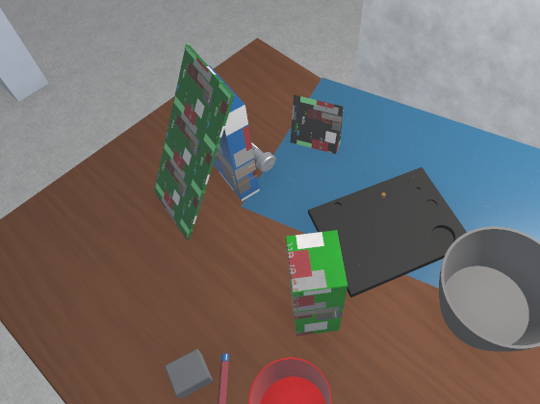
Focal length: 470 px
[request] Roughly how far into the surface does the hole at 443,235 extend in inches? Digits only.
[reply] 0.3
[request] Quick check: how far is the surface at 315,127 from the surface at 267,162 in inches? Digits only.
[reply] 3.6
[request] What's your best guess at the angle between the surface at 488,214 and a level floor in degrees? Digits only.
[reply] 0
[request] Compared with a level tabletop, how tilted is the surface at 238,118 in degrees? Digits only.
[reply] 90
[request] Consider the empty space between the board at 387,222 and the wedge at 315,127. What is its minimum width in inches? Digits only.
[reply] 3.2
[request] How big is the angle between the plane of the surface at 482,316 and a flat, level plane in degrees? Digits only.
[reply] 0
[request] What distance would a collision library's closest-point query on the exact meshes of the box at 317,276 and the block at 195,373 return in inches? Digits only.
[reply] 4.4
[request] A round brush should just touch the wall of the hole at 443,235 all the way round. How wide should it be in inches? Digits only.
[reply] 1.3
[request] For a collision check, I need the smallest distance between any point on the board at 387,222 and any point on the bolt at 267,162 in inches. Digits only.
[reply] 3.8
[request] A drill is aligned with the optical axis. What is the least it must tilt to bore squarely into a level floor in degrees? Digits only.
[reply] 32
